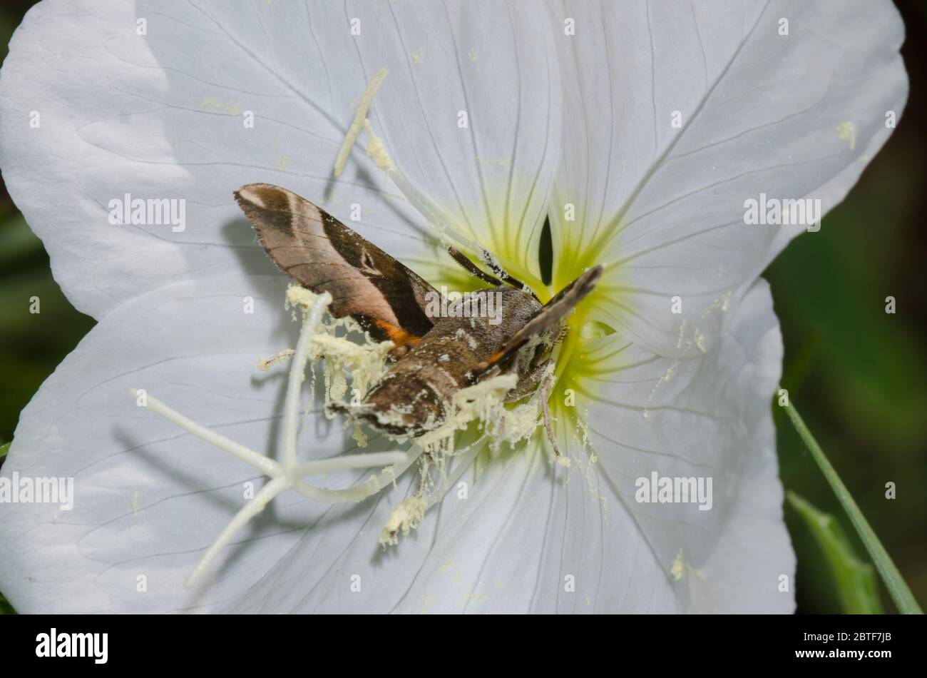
**Question:** The white petal located at (x=592, y=509): how long, in cm?
**Answer:** Roughly 4.5 centimeters.

**Question:** Judging from the image, how far is the brown moth located at (x=407, y=317) from the white petal located at (x=592, y=509), in cm?
**Answer:** Roughly 2.2 centimeters in a straight line.

